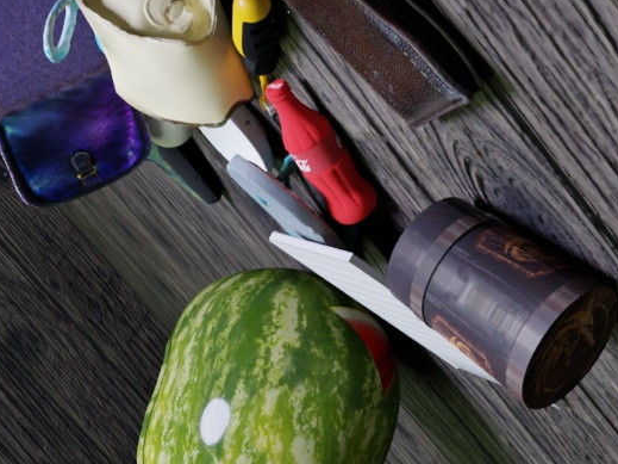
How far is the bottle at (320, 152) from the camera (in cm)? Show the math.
Endpoints: (270, 82), (363, 220)
True size ~ 11.7 cm
Size in the image = sqrt((363 - 270)**2 + (220 - 82)**2) = 166 px
Focal length ~ 1090 px
Depth = focal length * true size / size in the image = 1090 * 11.7 / 166 = 76.8 cm
